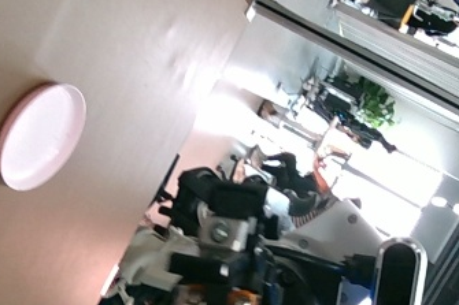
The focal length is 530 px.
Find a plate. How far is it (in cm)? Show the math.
Position in the image: (43, 127)
Opposite edges: (0, 174), (81, 93)
Size in the image = √((81 - 0)² + (174 - 93)²) = 115 px
True size ≈ 18.8 cm
Distance from the camera = focal length × true size / size in the image = 530 × 18.8 / 115 = 86.6 cm
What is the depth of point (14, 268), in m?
1.020
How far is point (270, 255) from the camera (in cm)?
36.2
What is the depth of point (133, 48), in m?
1.000
